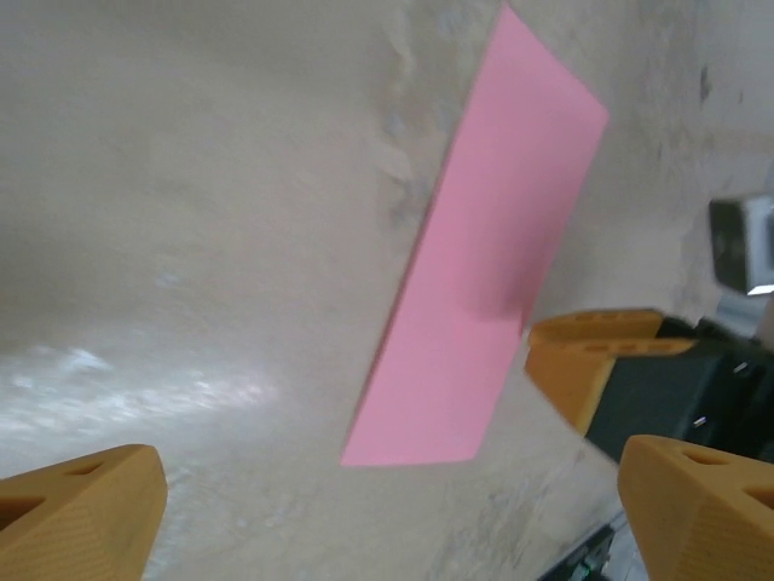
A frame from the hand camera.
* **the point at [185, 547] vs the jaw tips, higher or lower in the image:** Lower.
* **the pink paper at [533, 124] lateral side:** Right.
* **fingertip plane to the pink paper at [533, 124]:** 15.8 cm.
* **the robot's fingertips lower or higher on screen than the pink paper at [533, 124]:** Lower.
